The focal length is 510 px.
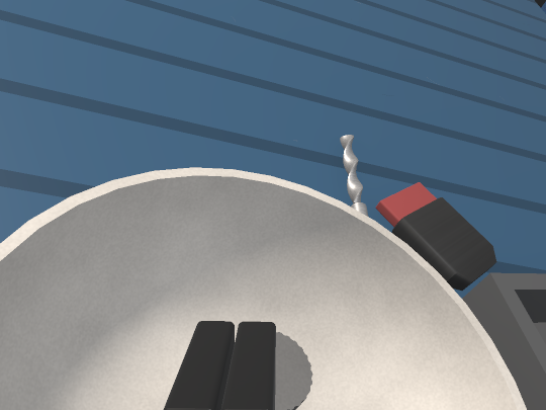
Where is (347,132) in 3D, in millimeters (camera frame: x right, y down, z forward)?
(37, -36, 250)

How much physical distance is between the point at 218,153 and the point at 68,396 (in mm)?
114

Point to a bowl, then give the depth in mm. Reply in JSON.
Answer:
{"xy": [237, 251], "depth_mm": 152}

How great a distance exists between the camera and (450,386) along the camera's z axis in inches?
5.36

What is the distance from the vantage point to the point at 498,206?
0.251 m

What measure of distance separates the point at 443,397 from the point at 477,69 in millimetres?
282

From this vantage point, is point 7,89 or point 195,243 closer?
point 195,243

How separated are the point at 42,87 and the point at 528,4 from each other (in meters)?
0.488

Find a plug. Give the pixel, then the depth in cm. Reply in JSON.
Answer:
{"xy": [439, 235], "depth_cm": 20.5}

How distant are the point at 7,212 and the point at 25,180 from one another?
0.014 metres

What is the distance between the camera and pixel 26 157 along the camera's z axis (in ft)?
0.574

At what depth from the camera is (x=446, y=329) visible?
0.459 feet

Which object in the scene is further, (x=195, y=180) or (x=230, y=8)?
(x=230, y=8)

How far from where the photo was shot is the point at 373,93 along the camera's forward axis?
0.285 meters

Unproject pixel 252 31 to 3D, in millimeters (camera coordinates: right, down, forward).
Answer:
(-12, -96, 285)

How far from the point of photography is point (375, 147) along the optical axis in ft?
0.820

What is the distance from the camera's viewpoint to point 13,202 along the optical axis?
16.1 cm

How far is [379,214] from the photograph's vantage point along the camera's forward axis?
0.712ft

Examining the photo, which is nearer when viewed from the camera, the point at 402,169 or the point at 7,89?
the point at 7,89
